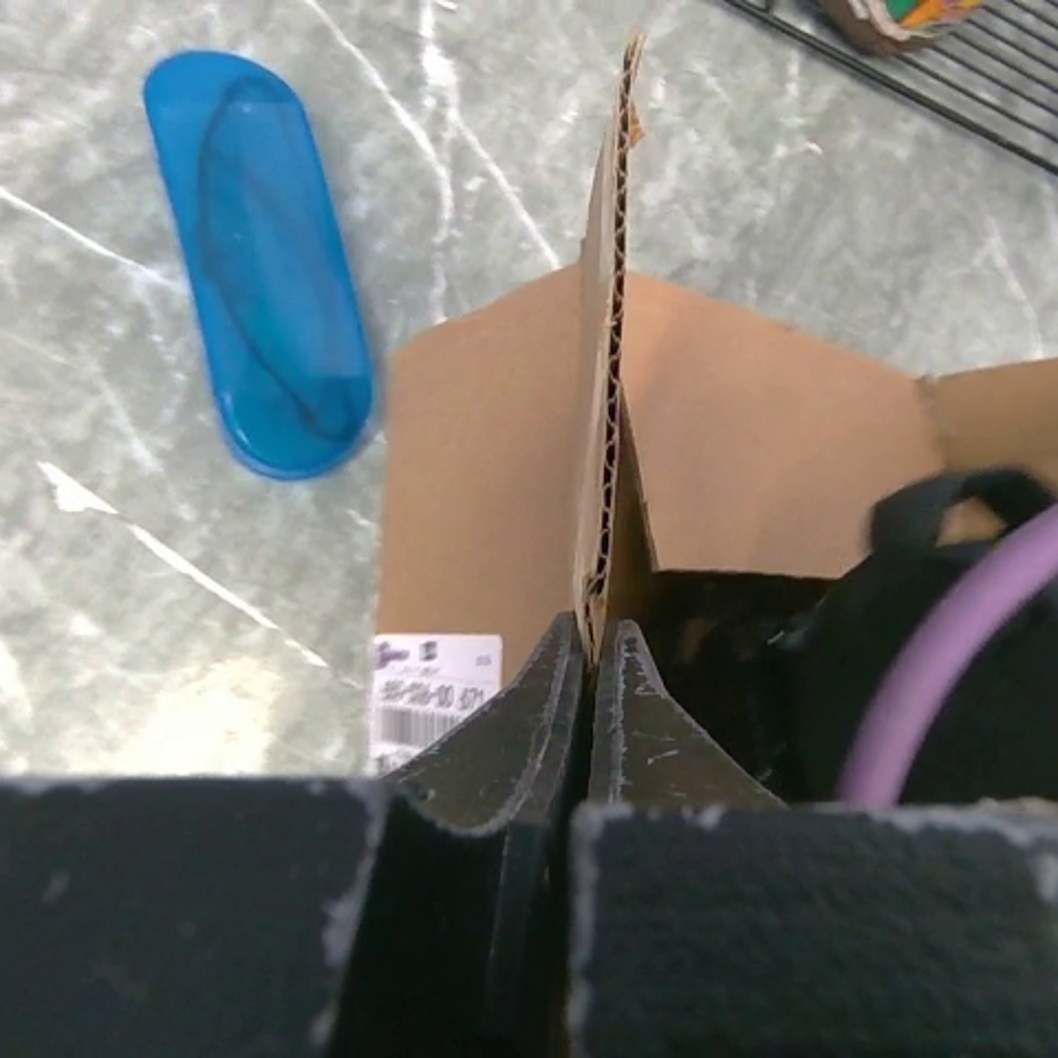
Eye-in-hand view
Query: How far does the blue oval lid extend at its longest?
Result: 17.8 centimetres.
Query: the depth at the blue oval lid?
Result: 34.4 centimetres.
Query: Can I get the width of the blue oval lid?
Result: 6.0 centimetres.
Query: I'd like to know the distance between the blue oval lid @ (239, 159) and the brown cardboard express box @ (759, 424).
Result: 26.5 centimetres.
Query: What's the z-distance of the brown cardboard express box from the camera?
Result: 20.5 centimetres.
